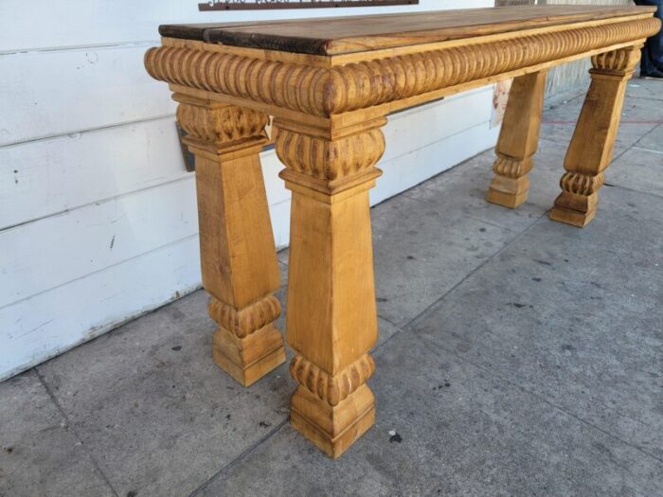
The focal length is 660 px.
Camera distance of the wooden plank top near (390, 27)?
The wooden plank top near (390, 27) sits about 1.97 m away.

